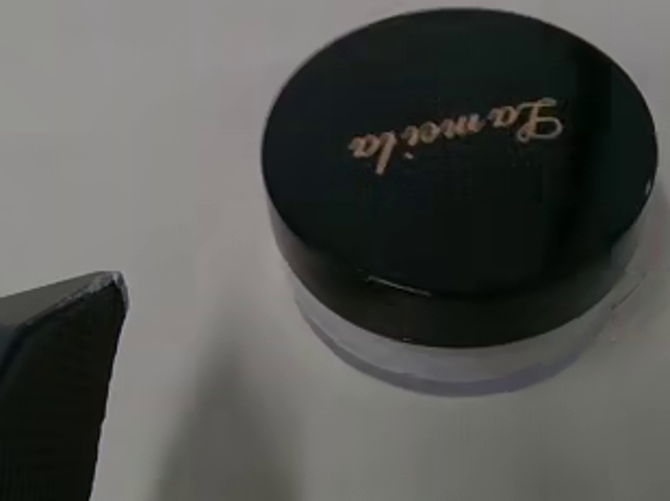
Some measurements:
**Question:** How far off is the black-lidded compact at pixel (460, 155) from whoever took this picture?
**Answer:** 11.2 cm

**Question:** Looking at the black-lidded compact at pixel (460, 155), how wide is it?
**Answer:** 4.8 cm

